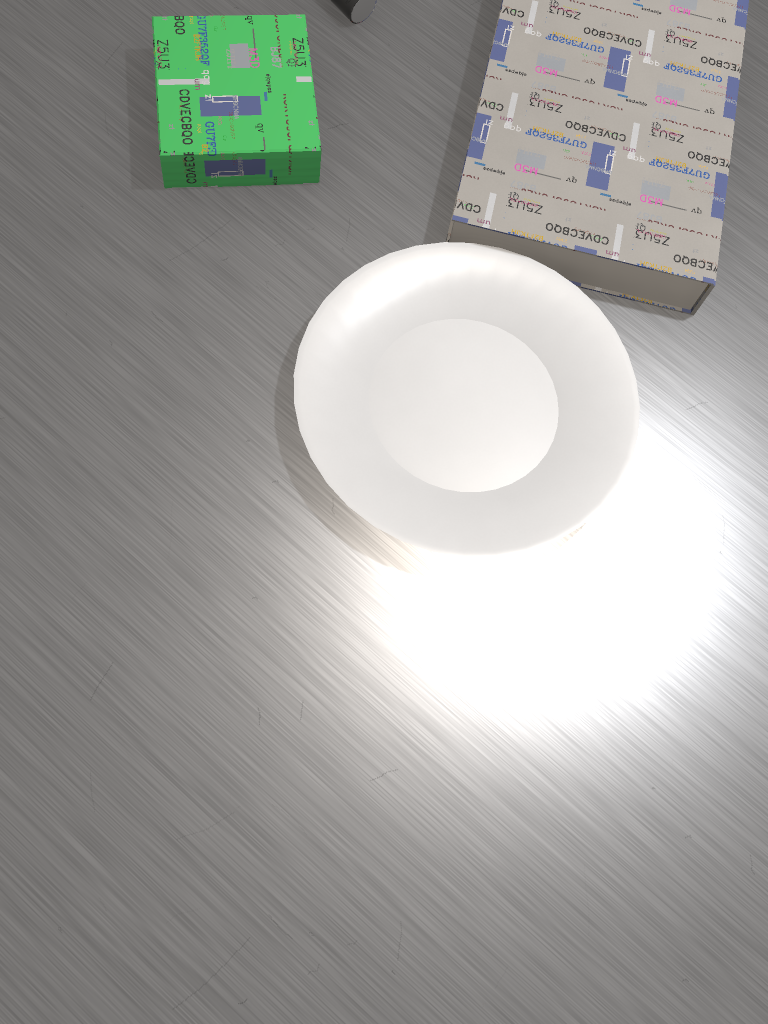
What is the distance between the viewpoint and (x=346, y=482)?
453mm

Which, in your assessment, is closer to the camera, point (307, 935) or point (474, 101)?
point (307, 935)

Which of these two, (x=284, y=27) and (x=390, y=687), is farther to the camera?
(x=284, y=27)

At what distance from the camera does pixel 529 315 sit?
498 millimetres

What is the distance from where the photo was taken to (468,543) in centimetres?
44.9

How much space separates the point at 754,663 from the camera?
18.06 inches

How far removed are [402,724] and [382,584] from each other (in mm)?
60

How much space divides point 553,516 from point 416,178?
0.635ft

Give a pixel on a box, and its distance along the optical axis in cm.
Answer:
(235, 101), 50.3 cm

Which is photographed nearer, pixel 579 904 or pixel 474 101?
pixel 579 904

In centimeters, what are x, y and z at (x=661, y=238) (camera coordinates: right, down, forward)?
(13.2, -13.0, 49.8)

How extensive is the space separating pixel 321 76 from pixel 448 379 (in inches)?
7.32

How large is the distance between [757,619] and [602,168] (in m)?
0.226

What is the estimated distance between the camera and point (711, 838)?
43.1 centimetres

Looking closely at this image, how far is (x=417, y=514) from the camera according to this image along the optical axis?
0.454 m

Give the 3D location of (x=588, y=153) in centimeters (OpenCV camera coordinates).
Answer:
(10.0, -17.4, 51.2)

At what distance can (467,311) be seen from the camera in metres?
0.499

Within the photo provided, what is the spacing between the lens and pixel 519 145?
50.9 centimetres
